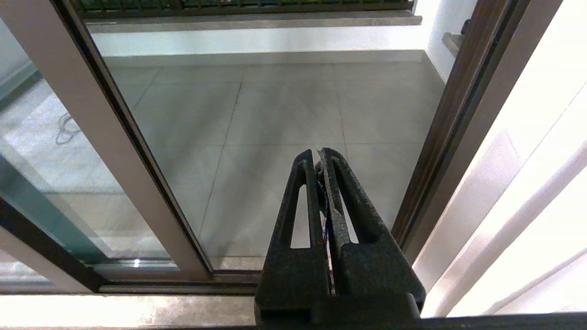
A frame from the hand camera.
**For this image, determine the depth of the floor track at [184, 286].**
99.7 centimetres

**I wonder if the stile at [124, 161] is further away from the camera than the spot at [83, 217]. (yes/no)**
No

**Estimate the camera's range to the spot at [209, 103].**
171.6 centimetres

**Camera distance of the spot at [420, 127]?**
151.3 centimetres

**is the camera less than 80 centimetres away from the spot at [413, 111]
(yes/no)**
No

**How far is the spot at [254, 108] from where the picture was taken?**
167.6 centimetres

